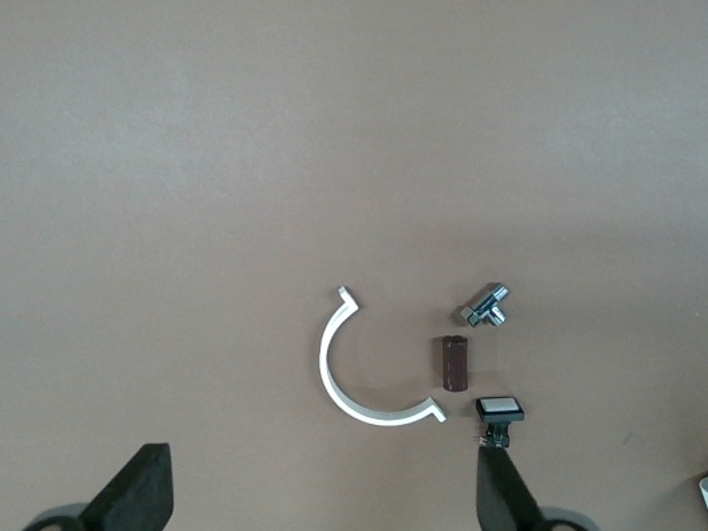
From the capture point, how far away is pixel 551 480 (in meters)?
0.655

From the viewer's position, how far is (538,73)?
57.5 cm

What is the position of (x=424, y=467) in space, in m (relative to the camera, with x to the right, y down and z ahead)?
(0.088, 0.254, 0.645)

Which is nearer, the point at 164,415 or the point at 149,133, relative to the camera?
the point at 149,133

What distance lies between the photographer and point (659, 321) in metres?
0.626

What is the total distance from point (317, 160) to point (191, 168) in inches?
5.52

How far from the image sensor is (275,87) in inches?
22.41

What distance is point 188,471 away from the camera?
2.088ft

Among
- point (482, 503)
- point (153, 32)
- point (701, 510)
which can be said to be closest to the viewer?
point (482, 503)

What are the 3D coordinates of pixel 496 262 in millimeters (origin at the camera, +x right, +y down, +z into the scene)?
(167, -4, 607)

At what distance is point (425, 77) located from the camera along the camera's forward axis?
572 millimetres

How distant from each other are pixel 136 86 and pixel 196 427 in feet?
1.306

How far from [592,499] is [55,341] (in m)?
0.696

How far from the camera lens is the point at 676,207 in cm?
60.4

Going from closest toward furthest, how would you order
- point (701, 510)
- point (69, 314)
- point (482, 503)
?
point (482, 503), point (69, 314), point (701, 510)

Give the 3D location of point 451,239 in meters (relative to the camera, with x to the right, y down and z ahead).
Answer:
(0.112, -0.030, 0.601)

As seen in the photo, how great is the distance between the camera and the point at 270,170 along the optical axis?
583mm

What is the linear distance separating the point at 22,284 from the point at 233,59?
35.2cm

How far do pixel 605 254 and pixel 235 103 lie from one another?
45.8 centimetres

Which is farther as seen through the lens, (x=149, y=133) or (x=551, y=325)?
(x=551, y=325)

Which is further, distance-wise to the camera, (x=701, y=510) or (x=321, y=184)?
(x=701, y=510)

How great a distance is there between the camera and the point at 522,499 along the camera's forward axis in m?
0.116

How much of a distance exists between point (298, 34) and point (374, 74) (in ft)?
0.301
